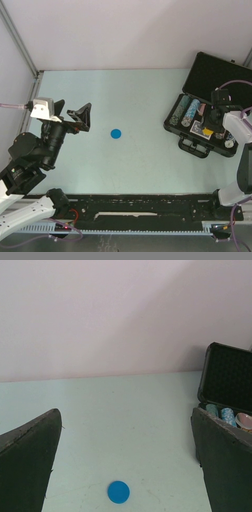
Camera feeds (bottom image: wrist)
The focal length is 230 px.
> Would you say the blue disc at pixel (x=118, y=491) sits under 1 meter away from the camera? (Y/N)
Y
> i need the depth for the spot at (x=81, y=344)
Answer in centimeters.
72.1 centimeters or so.
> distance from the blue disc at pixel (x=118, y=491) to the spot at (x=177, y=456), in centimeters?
About 19.0 centimeters, straight-line.
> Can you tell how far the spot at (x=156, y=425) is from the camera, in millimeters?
I'd say 684 millimeters.
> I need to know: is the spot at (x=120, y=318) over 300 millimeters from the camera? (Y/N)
Y
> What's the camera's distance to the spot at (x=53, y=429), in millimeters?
Somewhere near 133 millimeters.
